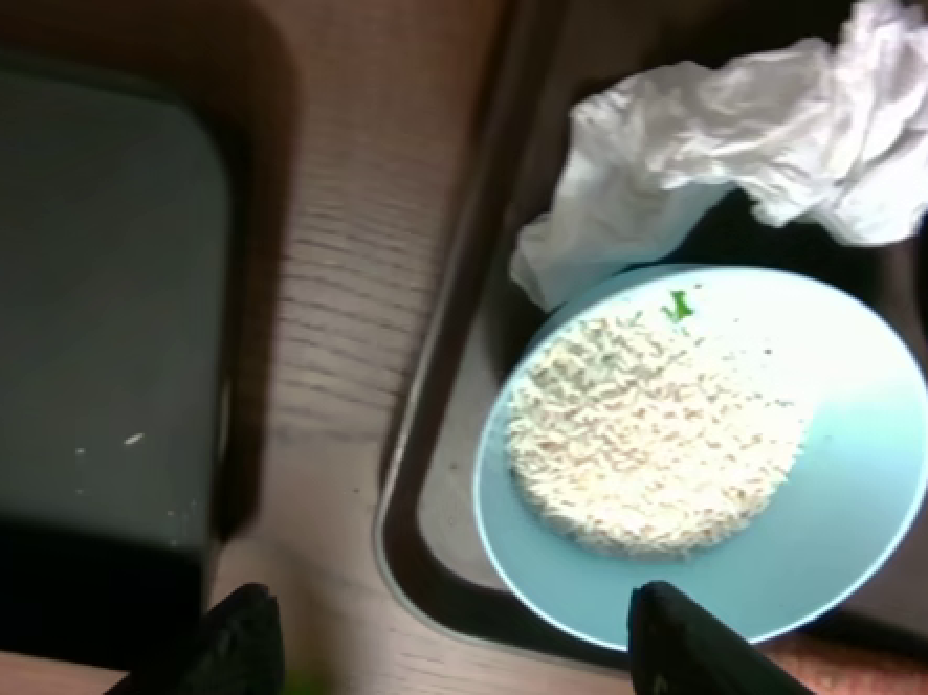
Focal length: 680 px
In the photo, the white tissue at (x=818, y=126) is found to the right of the gripper.
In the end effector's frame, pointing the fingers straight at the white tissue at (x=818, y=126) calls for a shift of 8.3 centimeters to the right and 5.6 centimeters up.
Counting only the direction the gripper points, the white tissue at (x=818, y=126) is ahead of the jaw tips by 9.1 centimeters.
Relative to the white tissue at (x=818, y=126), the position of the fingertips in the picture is lower.
